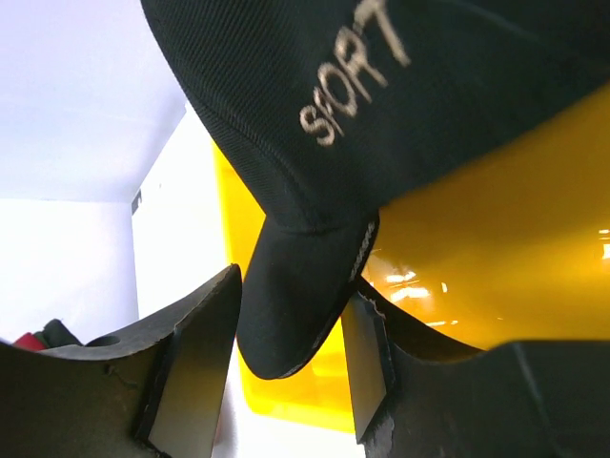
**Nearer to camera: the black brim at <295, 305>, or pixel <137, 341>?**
pixel <137, 341>

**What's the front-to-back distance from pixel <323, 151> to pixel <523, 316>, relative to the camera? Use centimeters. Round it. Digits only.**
5

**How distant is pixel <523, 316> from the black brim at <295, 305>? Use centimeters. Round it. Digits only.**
11

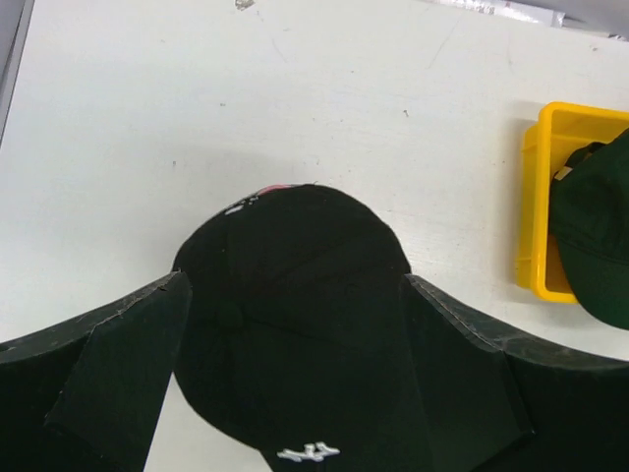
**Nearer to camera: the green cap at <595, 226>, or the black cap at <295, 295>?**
black cap

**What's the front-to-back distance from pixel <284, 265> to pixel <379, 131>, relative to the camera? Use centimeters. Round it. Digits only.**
25

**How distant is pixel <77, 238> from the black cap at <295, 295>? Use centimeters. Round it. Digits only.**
35

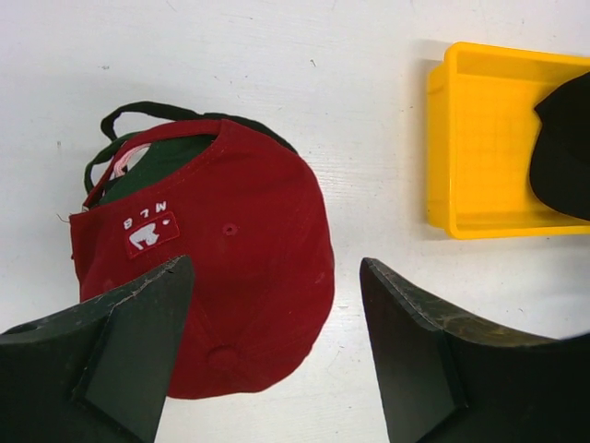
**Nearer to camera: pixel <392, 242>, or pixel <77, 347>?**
pixel <77, 347>

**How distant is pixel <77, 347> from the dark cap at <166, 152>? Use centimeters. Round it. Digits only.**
17

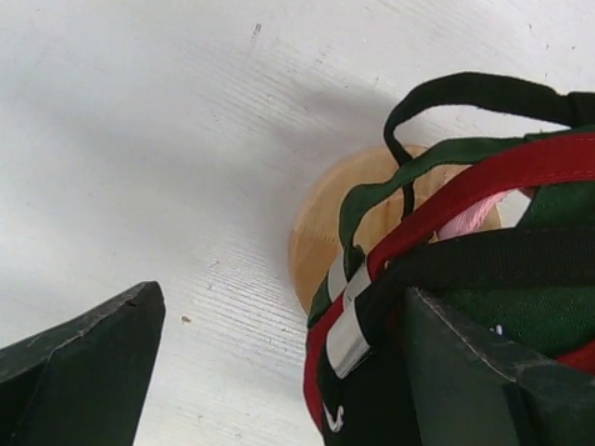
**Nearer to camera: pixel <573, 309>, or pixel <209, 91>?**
pixel <573, 309>

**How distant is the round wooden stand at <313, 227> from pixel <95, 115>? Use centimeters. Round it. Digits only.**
16

